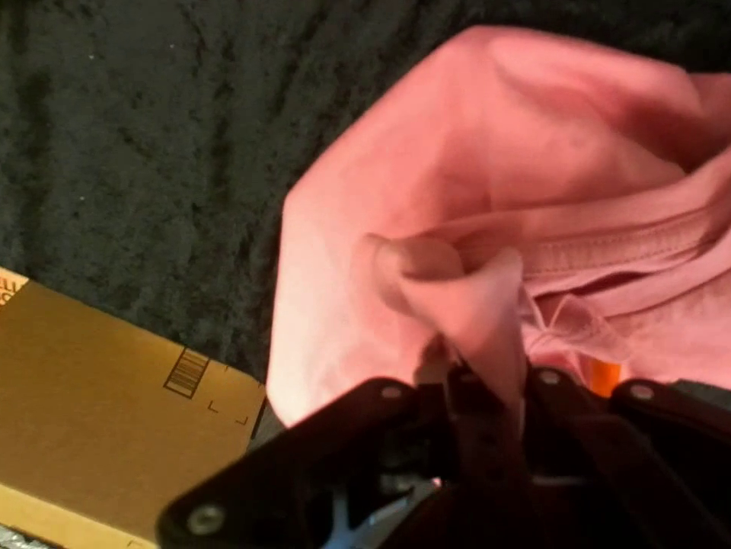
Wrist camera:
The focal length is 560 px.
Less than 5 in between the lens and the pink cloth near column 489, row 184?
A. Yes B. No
B.
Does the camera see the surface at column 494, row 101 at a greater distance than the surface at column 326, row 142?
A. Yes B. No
B.
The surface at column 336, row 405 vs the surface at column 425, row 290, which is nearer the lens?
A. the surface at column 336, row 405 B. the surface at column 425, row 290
A.
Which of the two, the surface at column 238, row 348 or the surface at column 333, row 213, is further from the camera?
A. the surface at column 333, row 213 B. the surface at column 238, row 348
B.
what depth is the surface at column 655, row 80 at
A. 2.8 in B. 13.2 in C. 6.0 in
C.
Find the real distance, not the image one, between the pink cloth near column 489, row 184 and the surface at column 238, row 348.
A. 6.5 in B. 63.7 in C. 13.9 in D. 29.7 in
A.
